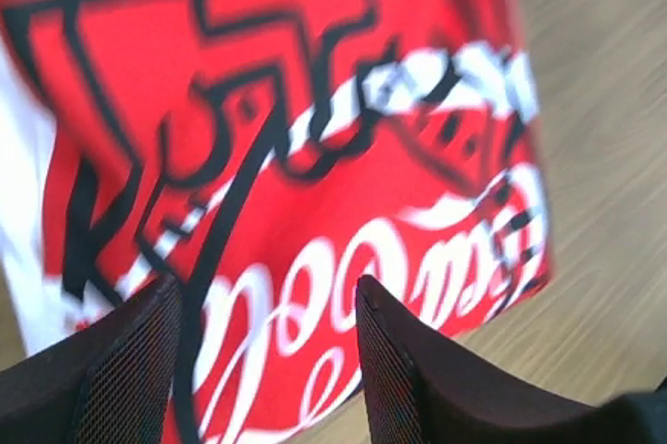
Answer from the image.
Query: Forward distance along the gripper's axis, fingertips to the cloth at column 260, row 95? A rough figure will do. Answer in a sentence.
Result: Looking down the gripper's axis, the fingertips are behind the cloth at column 260, row 95 by 4in.
